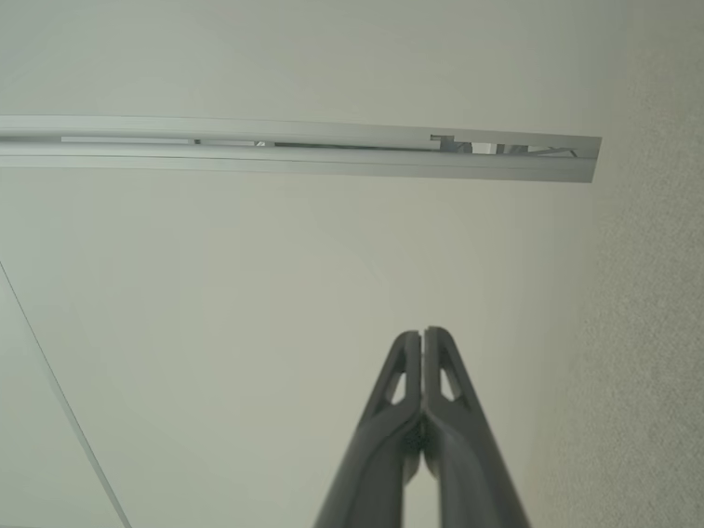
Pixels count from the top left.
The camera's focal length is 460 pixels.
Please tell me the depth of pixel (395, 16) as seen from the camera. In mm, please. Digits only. 632
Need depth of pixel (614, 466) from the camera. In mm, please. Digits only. 279
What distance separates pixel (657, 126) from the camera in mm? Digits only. 273
